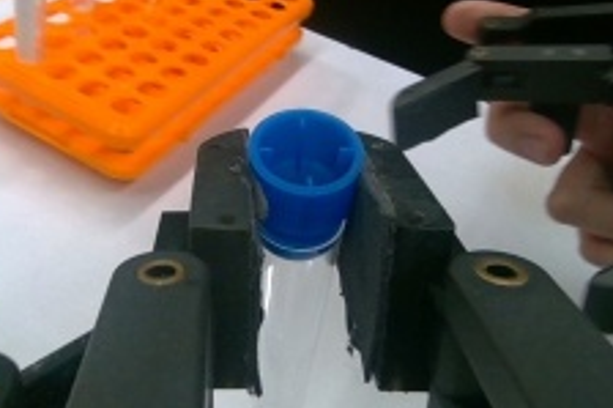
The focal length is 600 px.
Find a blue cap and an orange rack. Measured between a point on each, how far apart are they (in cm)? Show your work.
Blue cap: pixel (307, 154), depth ≈ 10.9 cm
Orange rack: pixel (154, 56), depth ≈ 35.5 cm
Difference in the image plane ≈ 8.9 cm
Depth difference = 35.5 - 10.9 = 24.6 cm
Total distance = √(difference in the image plane² + depth difference²) = √(8.9² + 24.6²) = 26.2 cm
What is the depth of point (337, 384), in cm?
26.5
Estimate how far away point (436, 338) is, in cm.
8.0
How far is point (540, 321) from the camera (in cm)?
6.3
